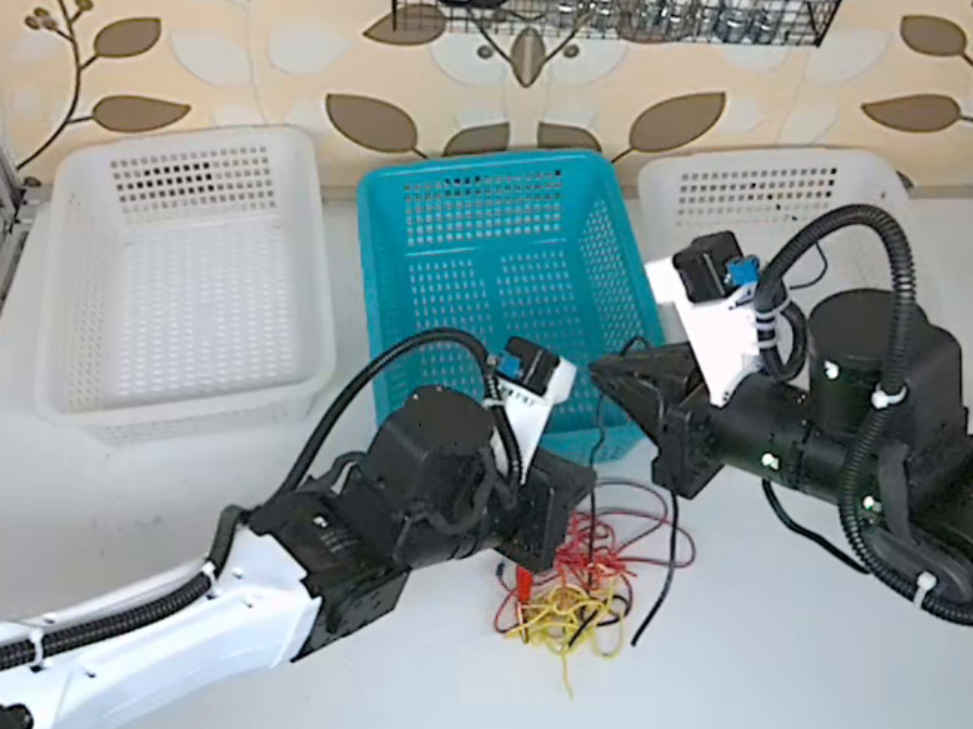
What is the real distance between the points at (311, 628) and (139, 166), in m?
0.689
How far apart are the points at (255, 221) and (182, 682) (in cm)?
72.1
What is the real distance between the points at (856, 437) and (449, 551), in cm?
26.5
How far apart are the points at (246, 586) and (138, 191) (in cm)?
69.2
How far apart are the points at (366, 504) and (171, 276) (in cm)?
59.0
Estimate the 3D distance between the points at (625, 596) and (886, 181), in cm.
51.1
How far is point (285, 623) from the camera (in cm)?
56.5
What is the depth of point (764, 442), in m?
0.603
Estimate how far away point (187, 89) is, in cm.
115.1
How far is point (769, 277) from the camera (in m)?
0.569
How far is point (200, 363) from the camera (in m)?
1.082
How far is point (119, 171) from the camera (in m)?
1.142
